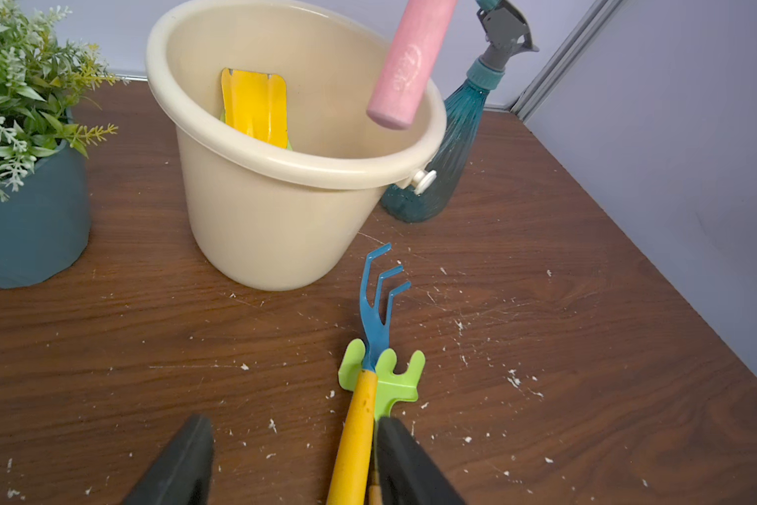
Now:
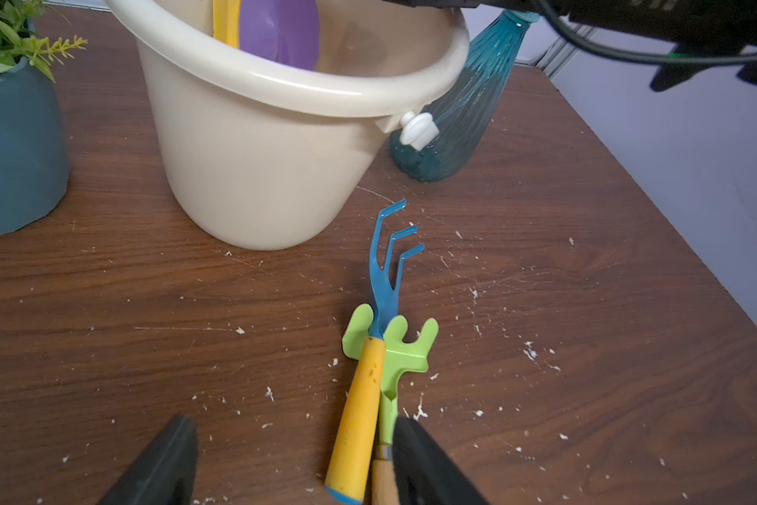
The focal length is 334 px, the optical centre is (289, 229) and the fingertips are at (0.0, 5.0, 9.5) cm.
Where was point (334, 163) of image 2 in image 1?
[336, 220]
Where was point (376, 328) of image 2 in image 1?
[368, 361]
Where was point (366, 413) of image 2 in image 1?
[361, 440]
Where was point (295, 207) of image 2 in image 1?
[301, 256]
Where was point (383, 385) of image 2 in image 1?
[376, 414]
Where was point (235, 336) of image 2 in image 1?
[240, 372]
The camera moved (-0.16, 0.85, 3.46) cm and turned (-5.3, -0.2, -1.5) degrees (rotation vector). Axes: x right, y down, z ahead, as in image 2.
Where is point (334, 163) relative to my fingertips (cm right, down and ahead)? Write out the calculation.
Same point in image 1: (336, 220)
Lens distortion: small, but non-square pixels can throw off triangulation
Depth by eye ≈ 19.9 cm
Right of the camera ≈ 2.7 cm
Down from the camera ≈ -3.7 cm
From the fingertips = (right, down, depth) - fingertips = (2.7, -3.7, 19.9) - (0.0, 5.0, 9.5) = (2.7, -8.7, 10.4) cm
Would closing now pinch that exact spot? no
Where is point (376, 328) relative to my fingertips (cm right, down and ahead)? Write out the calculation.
Same point in image 1: (368, 361)
Lens distortion: small, but non-square pixels can throw off triangulation
Depth by eye ≈ 26.2 cm
Right of the camera ≈ 6.8 cm
Down from the camera ≈ 7.2 cm
From the fingertips = (right, down, depth) - fingertips = (6.8, 7.2, 26.2) - (0.0, 5.0, 9.5) = (6.8, 2.2, 16.7) cm
Would closing now pinch that exact spot? no
